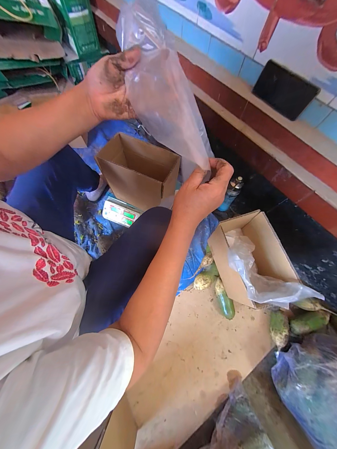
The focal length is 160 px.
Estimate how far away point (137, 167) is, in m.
0.590
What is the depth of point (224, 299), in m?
0.643
